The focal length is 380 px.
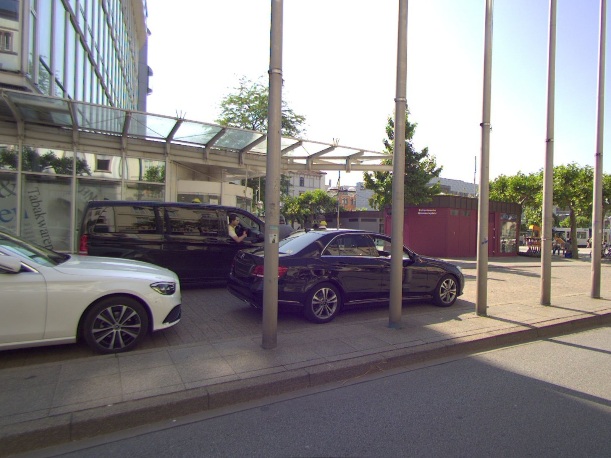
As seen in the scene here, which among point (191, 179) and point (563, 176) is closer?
point (191, 179)

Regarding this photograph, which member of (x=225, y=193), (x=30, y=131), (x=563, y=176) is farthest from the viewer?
(x=563, y=176)

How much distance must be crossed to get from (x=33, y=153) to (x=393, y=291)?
1194 cm

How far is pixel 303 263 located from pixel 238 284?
3.66 ft

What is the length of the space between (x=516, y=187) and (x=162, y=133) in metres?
23.5

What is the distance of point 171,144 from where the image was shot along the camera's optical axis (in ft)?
43.1

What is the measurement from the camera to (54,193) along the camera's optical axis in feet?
39.5

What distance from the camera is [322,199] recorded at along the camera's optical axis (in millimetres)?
39099

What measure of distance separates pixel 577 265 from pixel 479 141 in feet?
44.8

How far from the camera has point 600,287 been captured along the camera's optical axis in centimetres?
944

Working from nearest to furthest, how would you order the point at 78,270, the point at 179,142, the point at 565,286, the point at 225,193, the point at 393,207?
the point at 78,270 → the point at 393,207 → the point at 565,286 → the point at 179,142 → the point at 225,193

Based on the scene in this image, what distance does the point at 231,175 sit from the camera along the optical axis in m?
17.4

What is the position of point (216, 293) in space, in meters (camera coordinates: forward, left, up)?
(7.73, 1.80, -1.26)

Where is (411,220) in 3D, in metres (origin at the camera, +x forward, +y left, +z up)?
(20.86, -5.97, 0.46)

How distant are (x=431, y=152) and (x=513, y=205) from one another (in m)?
9.07

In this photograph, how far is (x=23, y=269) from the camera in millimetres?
4062

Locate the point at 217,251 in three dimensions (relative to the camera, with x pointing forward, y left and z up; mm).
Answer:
(8176, 1871, -459)

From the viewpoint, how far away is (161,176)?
13.1 metres

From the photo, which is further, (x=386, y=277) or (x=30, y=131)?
(x=30, y=131)

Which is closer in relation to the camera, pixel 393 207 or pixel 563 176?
pixel 393 207

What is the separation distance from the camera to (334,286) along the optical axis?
6.07m

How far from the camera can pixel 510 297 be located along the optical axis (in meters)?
7.68

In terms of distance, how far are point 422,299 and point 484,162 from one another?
2833 mm
